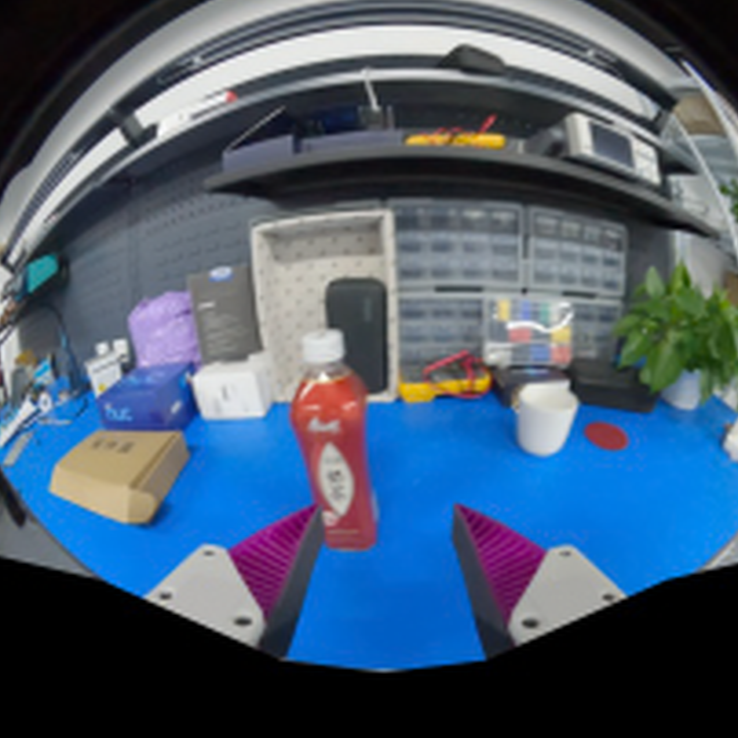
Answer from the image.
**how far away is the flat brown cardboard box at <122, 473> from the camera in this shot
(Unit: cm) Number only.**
31.8

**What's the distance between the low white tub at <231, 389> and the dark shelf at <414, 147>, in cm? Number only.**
52.6

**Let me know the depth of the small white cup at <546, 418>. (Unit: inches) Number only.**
14.7

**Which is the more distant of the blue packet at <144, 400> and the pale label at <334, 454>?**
blue packet

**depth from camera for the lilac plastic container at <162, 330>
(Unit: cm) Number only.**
61.2

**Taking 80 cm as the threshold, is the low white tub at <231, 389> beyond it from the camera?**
No

